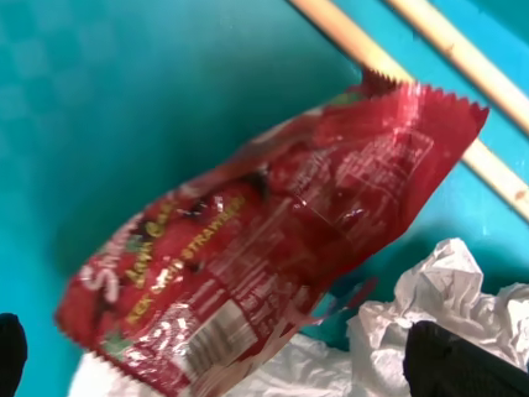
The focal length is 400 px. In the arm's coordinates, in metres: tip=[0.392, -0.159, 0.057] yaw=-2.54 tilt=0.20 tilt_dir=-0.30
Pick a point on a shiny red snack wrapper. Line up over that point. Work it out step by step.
Shiny red snack wrapper: at (197, 291)
Going straight down, the gripper lands at: (220, 300)
Error right in the picture ≈ -0.006 m
Error up in the picture ≈ 0.002 m
Picture right, in the arm's axes = (cos(yaw), sin(yaw)) = (cos(-2.54), sin(-2.54)) = (-0.824, -0.566)
Picture up, in the arm's axes = (-sin(yaw), cos(yaw)) = (0.566, -0.824)
Move = error right × picture right + error up × picture up = -0.006 × (-0.824, -0.566) + 0.002 × (0.566, -0.824) = (0.006, 0.002) m
Target = tip + move = (0.392, -0.159) + (0.006, 0.002) = (0.398, -0.157) m
Distance to move = √(0.006² + 0.002²) = 0.006 m
Lined up before the move (within 0.02 m)? 0.006 < 0.02, so yes
